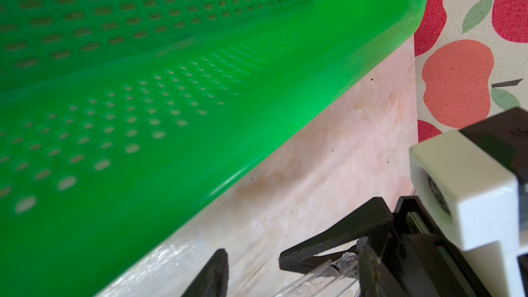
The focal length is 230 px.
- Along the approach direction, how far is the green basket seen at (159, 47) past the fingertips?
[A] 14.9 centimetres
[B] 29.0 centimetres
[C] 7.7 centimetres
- C
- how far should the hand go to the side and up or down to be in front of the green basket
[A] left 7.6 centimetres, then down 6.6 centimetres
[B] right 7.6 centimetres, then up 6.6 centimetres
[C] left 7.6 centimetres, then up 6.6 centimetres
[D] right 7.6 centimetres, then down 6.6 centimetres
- C
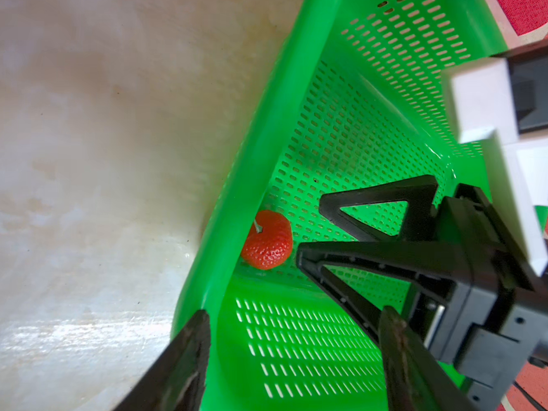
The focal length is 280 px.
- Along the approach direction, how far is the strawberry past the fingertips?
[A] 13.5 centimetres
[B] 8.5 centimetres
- B
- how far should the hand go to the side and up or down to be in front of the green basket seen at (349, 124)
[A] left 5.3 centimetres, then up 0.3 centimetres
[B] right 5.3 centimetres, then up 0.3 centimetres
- B
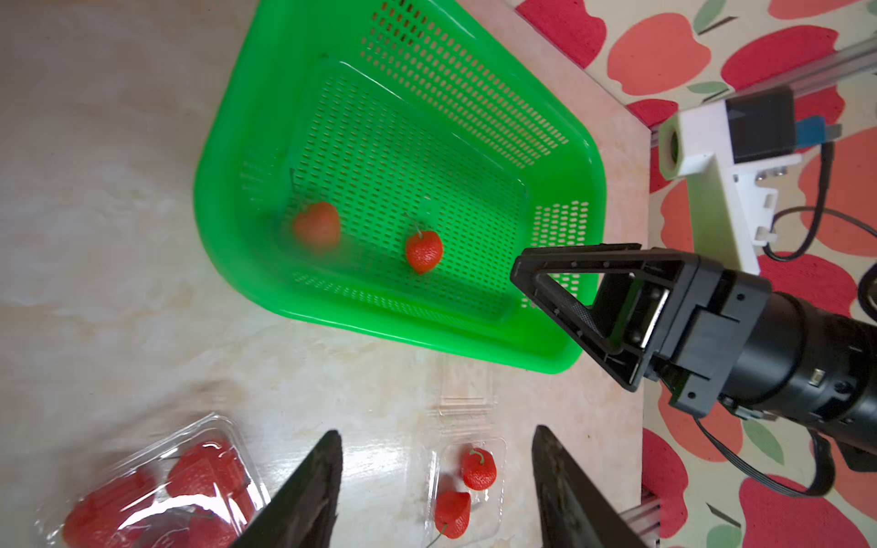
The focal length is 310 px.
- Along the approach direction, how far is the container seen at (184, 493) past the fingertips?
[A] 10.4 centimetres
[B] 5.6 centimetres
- B
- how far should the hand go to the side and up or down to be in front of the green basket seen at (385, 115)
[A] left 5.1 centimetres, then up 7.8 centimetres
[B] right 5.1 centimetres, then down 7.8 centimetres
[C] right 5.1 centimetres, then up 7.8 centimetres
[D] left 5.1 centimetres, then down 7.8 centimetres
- A
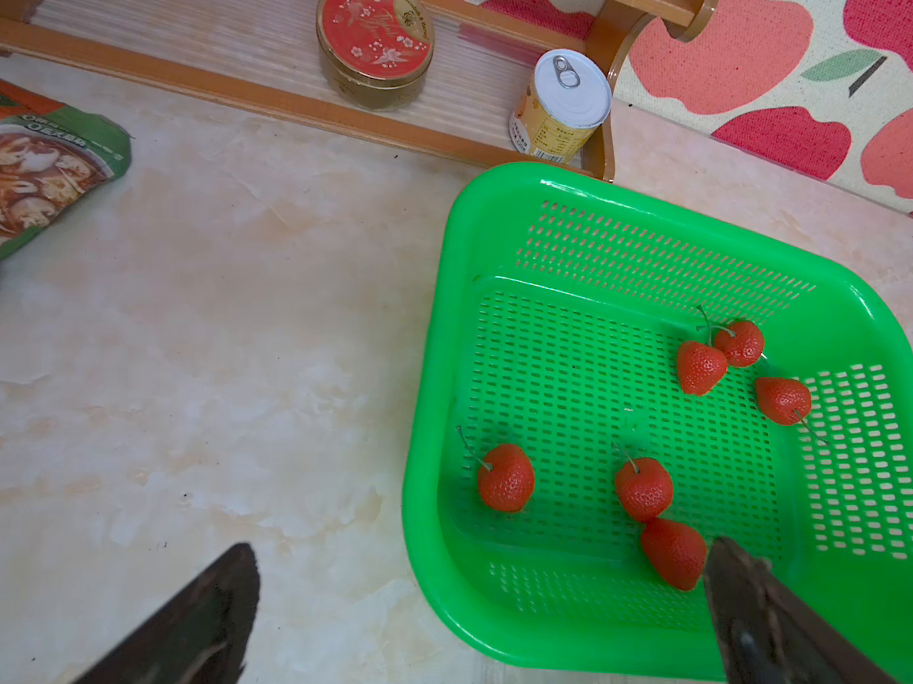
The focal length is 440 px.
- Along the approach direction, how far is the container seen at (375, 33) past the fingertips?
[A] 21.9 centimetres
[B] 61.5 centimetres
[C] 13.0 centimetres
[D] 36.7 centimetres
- D
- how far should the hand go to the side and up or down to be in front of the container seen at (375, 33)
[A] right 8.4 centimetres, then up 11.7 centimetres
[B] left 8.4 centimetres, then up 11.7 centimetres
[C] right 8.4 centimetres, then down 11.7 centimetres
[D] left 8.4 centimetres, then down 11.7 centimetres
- B
